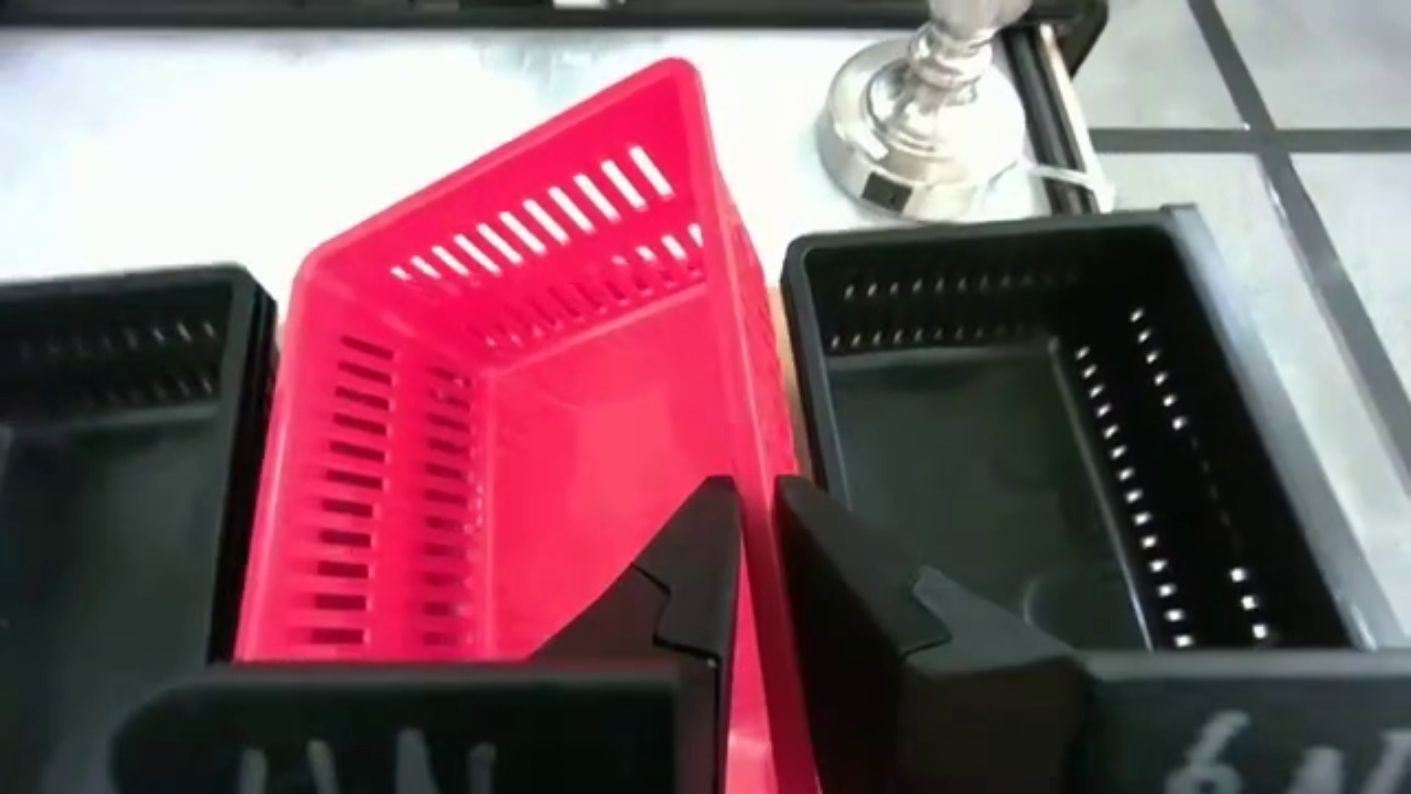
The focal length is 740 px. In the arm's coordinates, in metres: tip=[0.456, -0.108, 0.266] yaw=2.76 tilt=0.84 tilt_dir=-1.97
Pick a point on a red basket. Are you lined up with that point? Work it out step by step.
Red basket: pixel (532, 378)
Spot straight below the gripper: (722, 701)
Gap right in the picture ≈ -0.063 m
Gap up in the picture ≈ 0.076 m
Picture right, in the arm's axes = (cos(yaw), sin(yaw)) = (cos(2.76), sin(2.76)) = (-0.928, 0.372)
Picture up, in the arm's axes = (-sin(yaw), cos(yaw)) = (-0.372, -0.928)
Move = gap right * picture right + gap up * picture up = -0.063 * (-0.928, 0.372) + 0.076 * (-0.372, -0.928) = (0.030, -0.094) m
Goal = tip + move = (0.456, -0.108) + (0.030, -0.094) = (0.486, -0.202) m
Length of the move = sqrt(0.030^2 + (-0.094)^2) = 0.099 m
Lined up (within 0.02 m)? 0.099 >= 0.02, so no
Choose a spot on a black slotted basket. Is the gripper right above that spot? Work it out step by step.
Black slotted basket: pixel (1041, 422)
Spot straight below the gripper: (722, 701)
Gap right in the picture ≈ 0.104 m
Gap up in the picture ≈ 0.075 m
Picture right, in the arm's axes = (cos(yaw), sin(yaw)) = (cos(2.76), sin(2.76)) = (-0.928, 0.372)
Picture up, in the arm's axes = (-sin(yaw), cos(yaw)) = (-0.372, -0.928)
Move = gap right * picture right + gap up * picture up = 0.104 * (-0.928, 0.372) + 0.075 * (-0.372, -0.928) = (-0.124, -0.031) m
Goal = tip + move = (0.456, -0.108) + (-0.124, -0.031) = (0.332, -0.139) m
Length of the move = sqrt((-0.124)^2 + (-0.031)^2) = 0.128 m
Lined up (within 0.02 m)? 0.128 >= 0.02, so no
